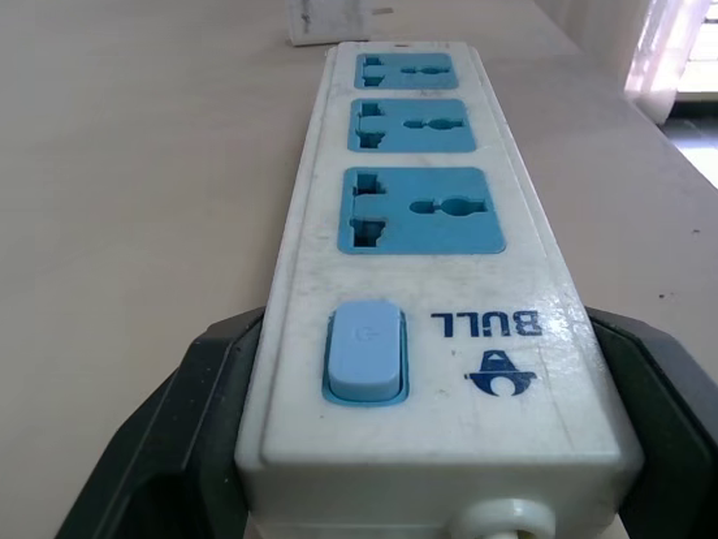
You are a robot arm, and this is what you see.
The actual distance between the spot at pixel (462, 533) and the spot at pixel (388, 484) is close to 1.5 cm.
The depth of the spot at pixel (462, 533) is 7.4 cm.
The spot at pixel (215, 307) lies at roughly 13.0 cm from the camera.
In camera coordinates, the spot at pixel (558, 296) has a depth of 9.0 cm.
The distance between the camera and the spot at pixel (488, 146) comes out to 13.4 cm.
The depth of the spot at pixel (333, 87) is 17.0 cm.
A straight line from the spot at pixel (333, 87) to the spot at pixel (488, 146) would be 6.2 cm long.
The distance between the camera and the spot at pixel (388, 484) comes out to 7.0 cm.
